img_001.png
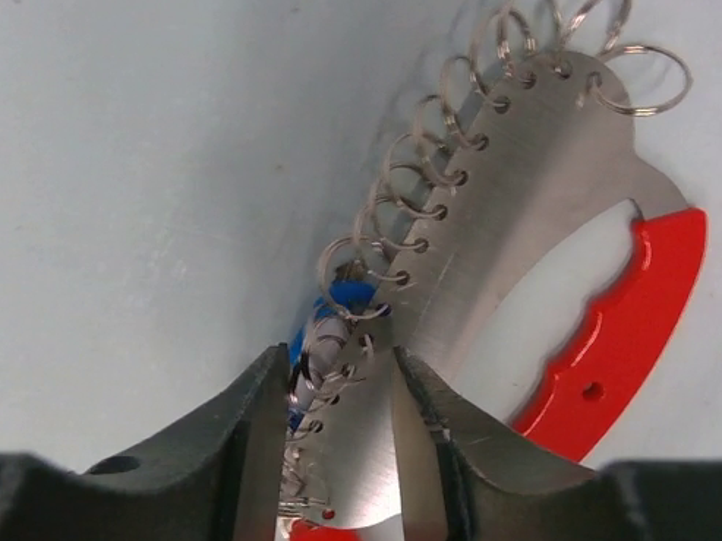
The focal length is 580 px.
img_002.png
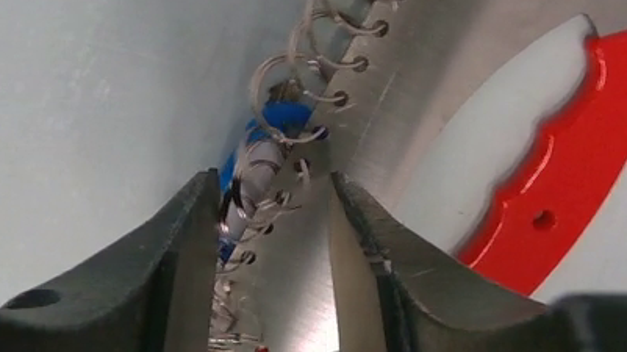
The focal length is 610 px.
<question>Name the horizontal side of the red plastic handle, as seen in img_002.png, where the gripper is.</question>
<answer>left</answer>
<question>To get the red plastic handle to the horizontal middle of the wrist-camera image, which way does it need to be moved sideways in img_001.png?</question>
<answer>left</answer>
